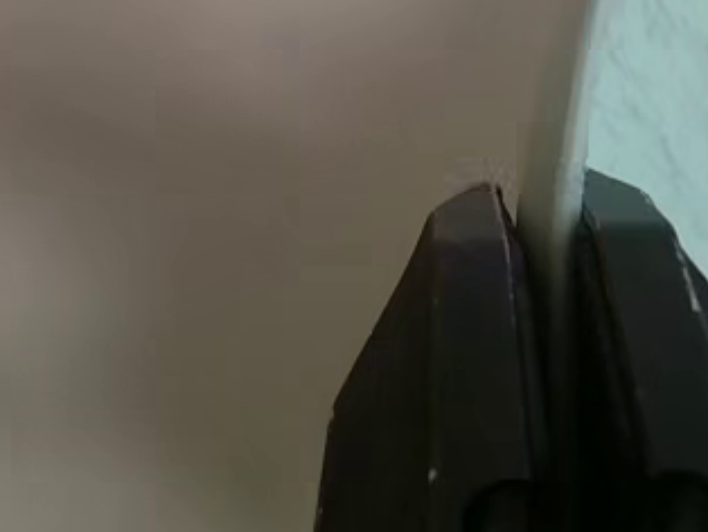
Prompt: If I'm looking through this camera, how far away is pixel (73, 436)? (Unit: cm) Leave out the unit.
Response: 11.7

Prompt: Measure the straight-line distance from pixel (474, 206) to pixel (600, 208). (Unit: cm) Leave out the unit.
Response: 1.1

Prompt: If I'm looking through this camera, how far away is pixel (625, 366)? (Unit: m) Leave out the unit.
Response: 0.066

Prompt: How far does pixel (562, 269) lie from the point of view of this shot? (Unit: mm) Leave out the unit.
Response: 76

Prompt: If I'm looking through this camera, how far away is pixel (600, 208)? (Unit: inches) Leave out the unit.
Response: 3.1

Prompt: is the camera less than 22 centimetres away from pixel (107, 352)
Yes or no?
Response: yes

